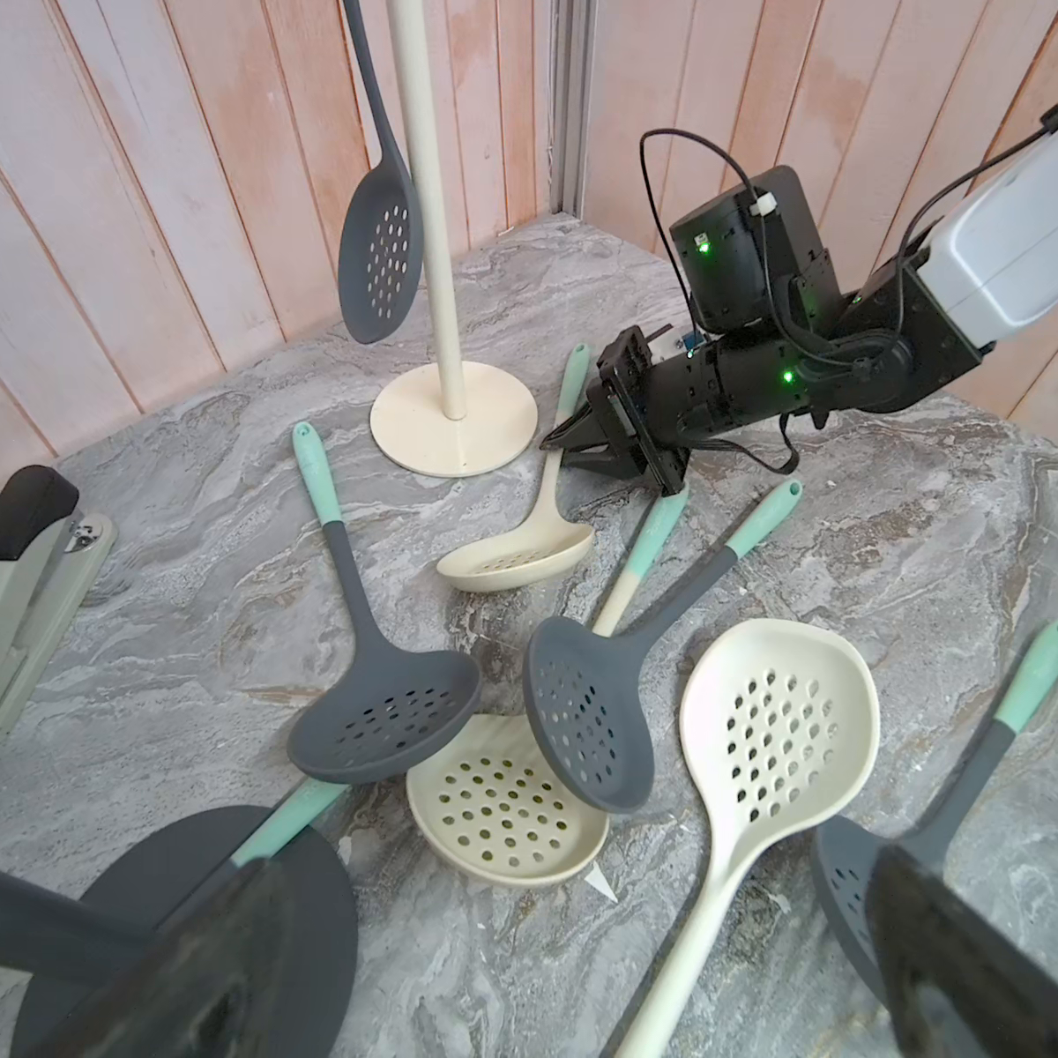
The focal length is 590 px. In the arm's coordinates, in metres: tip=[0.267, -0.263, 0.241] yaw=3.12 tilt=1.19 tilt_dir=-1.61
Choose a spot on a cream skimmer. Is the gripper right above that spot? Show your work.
Cream skimmer: at (515, 561)
Spot straight below the gripper: (554, 1016)
Error right in the image ≈ -0.033 m
Error up in the image ≈ 0.235 m
Image right, in the arm's axes = (cos(yaw), sin(yaw)) = (cos(3.12), sin(3.12)) = (-1.000, 0.022)
Image up, in the arm's axes = (-sin(yaw), cos(yaw)) = (-0.022, -1.000)
Move = error right × image right + error up × image up = -0.033 × (-1.000, 0.022) + 0.235 × (-0.022, -1.000) = (0.028, -0.236) m
Goal = tip + move = (0.267, -0.263) + (0.028, -0.236) = (0.295, -0.499) m
Distance to move = √(0.028² + (-0.236)²) = 0.238 m
Lined up (within 0.02 m)? 0.238 ≥ 0.02, so no
